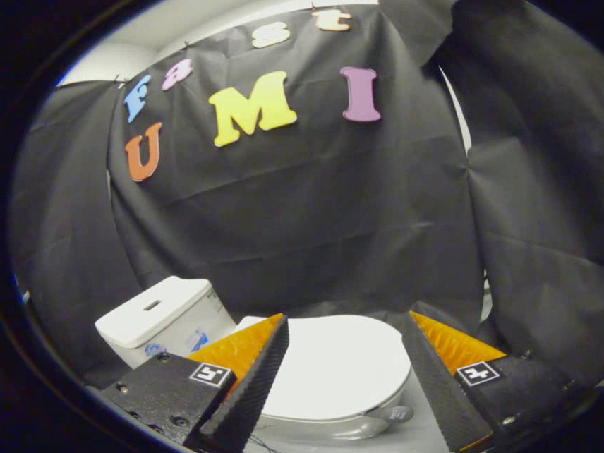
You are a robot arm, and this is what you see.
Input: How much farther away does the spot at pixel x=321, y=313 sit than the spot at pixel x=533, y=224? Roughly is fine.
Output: Around 0.77 m
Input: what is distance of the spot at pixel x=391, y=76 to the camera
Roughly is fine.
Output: Around 0.73 m
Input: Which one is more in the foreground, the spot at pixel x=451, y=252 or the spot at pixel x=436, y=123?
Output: The spot at pixel x=436, y=123
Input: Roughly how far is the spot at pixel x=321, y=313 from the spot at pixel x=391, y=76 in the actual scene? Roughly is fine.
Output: Around 1.42 m
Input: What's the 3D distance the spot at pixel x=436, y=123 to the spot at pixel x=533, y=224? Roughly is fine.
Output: Around 0.60 m
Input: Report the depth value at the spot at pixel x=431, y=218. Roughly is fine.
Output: Around 0.87 m
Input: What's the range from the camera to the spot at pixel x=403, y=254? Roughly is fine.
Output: Around 0.98 m
